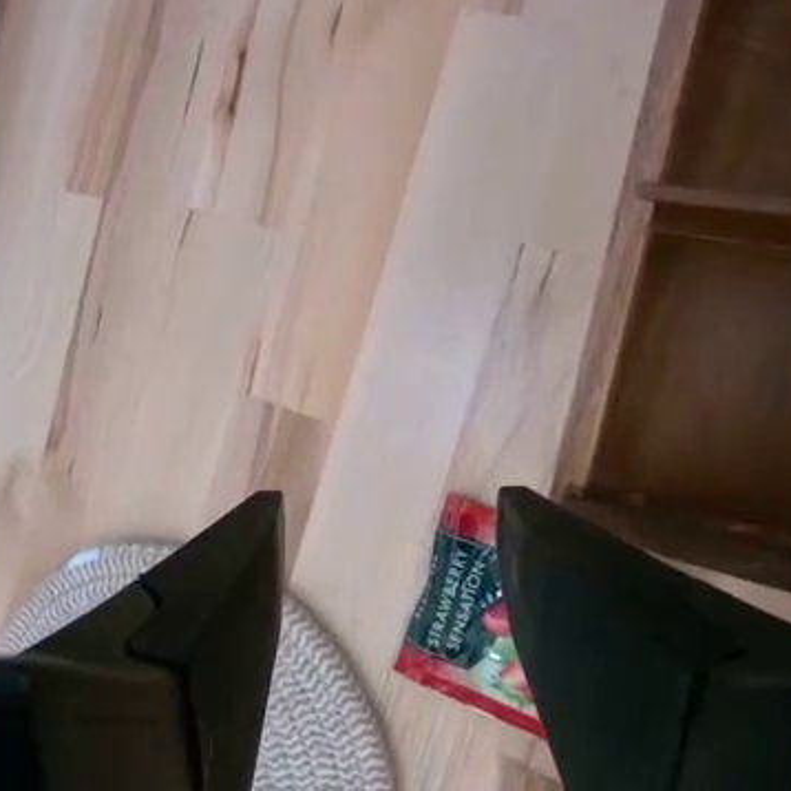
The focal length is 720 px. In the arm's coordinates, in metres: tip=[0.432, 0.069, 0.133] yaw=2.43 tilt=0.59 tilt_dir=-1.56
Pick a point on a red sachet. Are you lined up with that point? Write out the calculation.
Red sachet: pixel (469, 637)
Spot straight below the gripper: (529, 491)
Error right in the image ≈ -0.021 m
Error up in the image ≈ -0.048 m
Image right, in the arm's axes = (cos(yaw), sin(yaw)) = (cos(2.43), sin(2.43)) = (-0.757, 0.653)
Image up, in the arm's axes = (-sin(yaw), cos(yaw)) = (-0.653, -0.757)
Move = error right × image right + error up × image up = -0.021 × (-0.757, 0.653) + (-0.048) × (-0.653, -0.757) = (0.047, 0.023) m
New position = tip + move = (0.432, 0.069) + (0.047, 0.023) = (0.479, 0.092) m
Distance to move = √(0.047² + 0.023²) = 0.052 m
Lined up (within 0.02 m)? 0.052 ≥ 0.02, so no
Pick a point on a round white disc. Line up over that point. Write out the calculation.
Round white disc: pixel (325, 703)
Spot straight below the gripper: (529, 491)
Error right in the image ≈ -0.072 m
Error up in the image ≈ -0.077 m
Image right, in the arm's axes = (cos(yaw), sin(yaw)) = (cos(2.43), sin(2.43)) = (-0.757, 0.653)
Image up, in the arm's axes = (-sin(yaw), cos(yaw)) = (-0.653, -0.757)
Move = error right × image right + error up × image up = -0.072 × (-0.757, 0.653) + (-0.077) × (-0.653, -0.757) = (0.105, 0.011) m
New position = tip + move = (0.432, 0.069) + (0.105, 0.011) = (0.537, 0.080) m
Distance to move = √(0.105² + 0.011²) = 0.106 m
Lined up before the move (within 0.02 m)? 0.106 ≥ 0.02, so no
